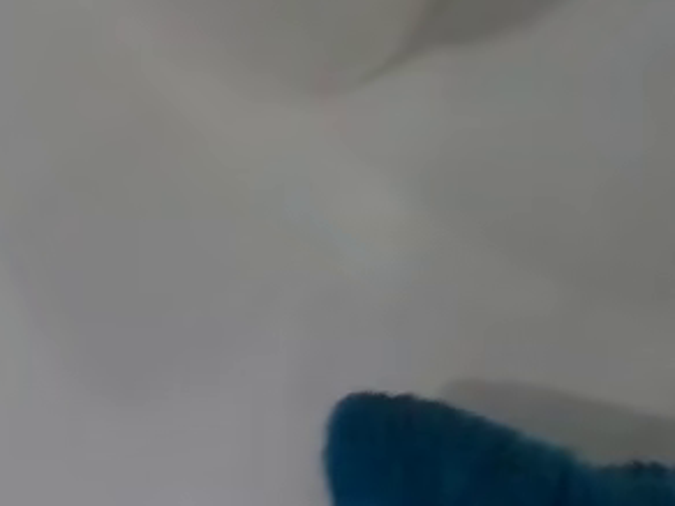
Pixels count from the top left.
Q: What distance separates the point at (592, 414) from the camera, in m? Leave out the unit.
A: 0.224
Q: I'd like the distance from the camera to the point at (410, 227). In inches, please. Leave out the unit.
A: 9.3
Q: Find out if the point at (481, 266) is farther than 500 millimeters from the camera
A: No
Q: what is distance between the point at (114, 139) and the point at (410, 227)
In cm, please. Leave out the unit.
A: 5.8
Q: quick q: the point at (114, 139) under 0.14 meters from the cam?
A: No
